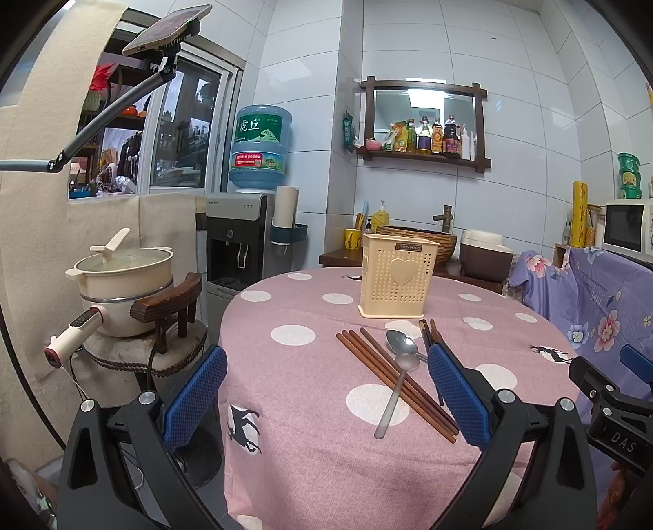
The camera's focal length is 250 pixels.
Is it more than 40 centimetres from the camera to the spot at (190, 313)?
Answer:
yes
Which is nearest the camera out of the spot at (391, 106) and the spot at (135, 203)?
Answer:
the spot at (135, 203)
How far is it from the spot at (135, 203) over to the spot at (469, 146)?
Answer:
156.7 centimetres
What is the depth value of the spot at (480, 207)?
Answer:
116.7 centimetres
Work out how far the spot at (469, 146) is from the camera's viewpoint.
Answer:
105.2 centimetres
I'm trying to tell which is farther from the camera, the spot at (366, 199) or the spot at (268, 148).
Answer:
the spot at (366, 199)
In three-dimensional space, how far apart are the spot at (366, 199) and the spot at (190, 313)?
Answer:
115.3 centimetres
